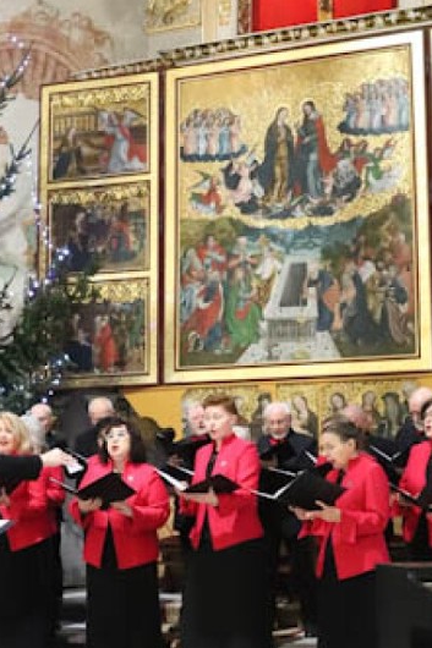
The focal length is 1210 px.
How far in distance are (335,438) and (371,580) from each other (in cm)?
82

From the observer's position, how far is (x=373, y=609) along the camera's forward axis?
6669mm

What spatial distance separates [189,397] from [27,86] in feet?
17.0

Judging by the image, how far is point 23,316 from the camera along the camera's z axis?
526 inches

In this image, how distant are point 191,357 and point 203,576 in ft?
21.4

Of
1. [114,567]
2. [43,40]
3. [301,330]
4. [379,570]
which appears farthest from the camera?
[43,40]

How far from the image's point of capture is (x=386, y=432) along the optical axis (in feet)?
42.4

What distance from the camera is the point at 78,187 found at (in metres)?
14.7

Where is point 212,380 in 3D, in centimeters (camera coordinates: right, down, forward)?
(-4, 65, 1368)

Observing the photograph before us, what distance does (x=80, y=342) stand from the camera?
14219 millimetres

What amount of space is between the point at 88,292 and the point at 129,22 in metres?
4.66

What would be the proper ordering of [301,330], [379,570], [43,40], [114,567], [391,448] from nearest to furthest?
1. [379,570]
2. [114,567]
3. [391,448]
4. [301,330]
5. [43,40]

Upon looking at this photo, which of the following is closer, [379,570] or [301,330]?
[379,570]

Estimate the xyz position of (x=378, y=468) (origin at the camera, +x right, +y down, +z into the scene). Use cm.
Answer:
(93, 83, 690)

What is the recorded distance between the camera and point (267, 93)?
14.1m

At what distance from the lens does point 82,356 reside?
46.5ft

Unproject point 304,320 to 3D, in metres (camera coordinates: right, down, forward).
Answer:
(0.98, -0.03, 13.52)

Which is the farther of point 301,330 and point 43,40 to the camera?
point 43,40

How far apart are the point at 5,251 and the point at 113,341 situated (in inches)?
95.3

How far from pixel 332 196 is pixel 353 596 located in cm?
756

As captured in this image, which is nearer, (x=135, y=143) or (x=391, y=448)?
(x=391, y=448)

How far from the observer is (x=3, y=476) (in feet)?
18.3

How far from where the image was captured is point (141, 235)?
564 inches
